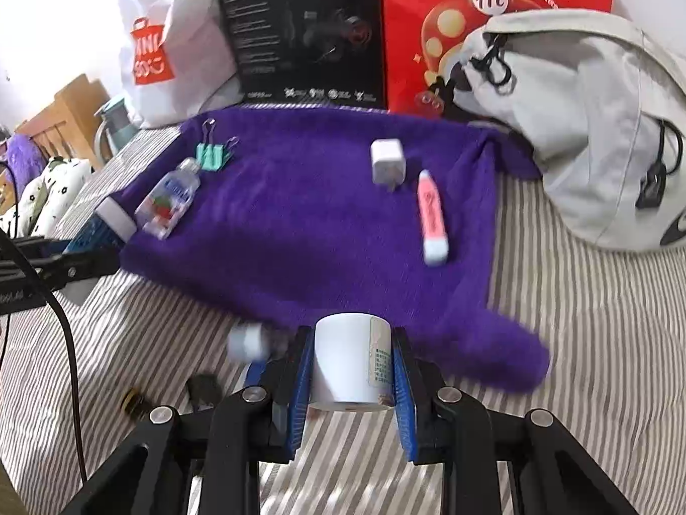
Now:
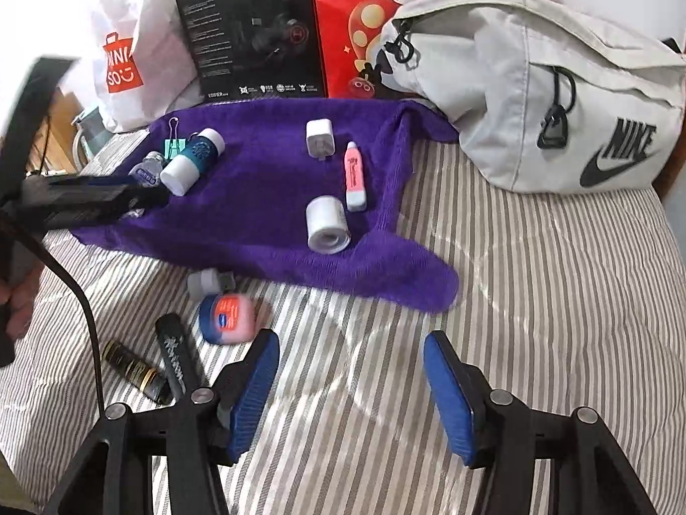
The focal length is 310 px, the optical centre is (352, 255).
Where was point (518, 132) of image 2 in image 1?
[618, 186]
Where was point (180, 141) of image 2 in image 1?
[216, 148]
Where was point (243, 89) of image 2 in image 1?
[289, 91]
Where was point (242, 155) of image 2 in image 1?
[291, 173]
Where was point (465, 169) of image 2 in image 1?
[545, 213]
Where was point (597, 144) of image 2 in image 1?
[683, 204]
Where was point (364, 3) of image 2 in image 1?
[442, 7]
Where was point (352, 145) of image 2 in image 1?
[425, 175]
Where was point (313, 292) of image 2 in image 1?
hidden
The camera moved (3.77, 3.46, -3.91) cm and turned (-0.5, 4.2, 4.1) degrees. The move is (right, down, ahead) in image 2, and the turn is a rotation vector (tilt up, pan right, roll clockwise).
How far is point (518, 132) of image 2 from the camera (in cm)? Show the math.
In image 1: (618, 186)
Lens distortion: too large to triangulate
Estimated depth ≈ 20.0 cm
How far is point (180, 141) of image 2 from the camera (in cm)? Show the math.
In image 1: (216, 148)
Lens distortion: too large to triangulate
Estimated depth ≈ 31.5 cm
